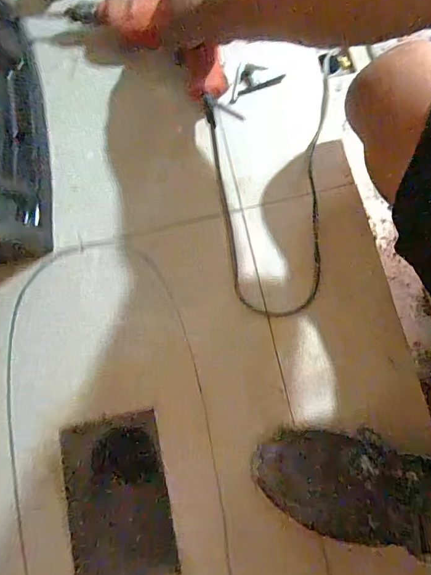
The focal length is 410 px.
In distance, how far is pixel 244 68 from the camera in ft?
1.934

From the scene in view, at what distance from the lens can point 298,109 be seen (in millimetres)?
586

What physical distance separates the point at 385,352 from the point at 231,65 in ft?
1.498

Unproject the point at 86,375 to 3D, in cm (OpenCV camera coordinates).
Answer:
(-16.9, 11.4, 57.5)

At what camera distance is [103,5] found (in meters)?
0.582

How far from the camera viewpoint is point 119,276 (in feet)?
1.893

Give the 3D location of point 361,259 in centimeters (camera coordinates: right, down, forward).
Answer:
(20.1, -3.9, 55.0)

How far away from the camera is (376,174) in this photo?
18.88 inches

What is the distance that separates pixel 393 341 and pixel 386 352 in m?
0.017

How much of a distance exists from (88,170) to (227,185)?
213mm

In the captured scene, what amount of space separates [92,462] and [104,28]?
61.4 cm

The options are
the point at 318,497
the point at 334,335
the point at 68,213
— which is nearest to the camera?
the point at 318,497

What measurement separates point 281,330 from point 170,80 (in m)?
0.394

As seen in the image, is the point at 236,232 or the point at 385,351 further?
the point at 236,232

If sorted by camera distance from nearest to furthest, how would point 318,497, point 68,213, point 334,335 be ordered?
point 318,497, point 334,335, point 68,213

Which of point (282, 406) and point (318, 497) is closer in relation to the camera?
point (318, 497)

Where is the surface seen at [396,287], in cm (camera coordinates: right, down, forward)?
(29.5, -0.1, 65.4)

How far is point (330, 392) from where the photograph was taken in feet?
1.729

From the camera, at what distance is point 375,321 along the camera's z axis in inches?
20.87

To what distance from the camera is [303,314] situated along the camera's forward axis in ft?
1.811

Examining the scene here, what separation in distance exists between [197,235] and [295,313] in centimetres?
17.2

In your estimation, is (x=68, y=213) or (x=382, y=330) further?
(x=68, y=213)

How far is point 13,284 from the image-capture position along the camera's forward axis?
593mm
